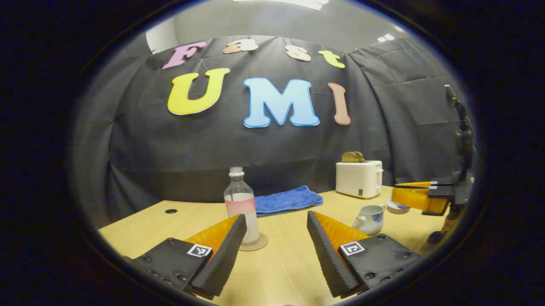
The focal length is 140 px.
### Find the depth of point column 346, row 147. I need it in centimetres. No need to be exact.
73

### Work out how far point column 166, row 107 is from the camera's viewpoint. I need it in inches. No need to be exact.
21

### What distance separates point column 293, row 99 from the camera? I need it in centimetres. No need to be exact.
66

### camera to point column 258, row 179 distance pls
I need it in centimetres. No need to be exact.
62

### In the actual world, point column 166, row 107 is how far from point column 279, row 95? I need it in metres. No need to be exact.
0.62

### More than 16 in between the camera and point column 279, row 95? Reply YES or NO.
YES

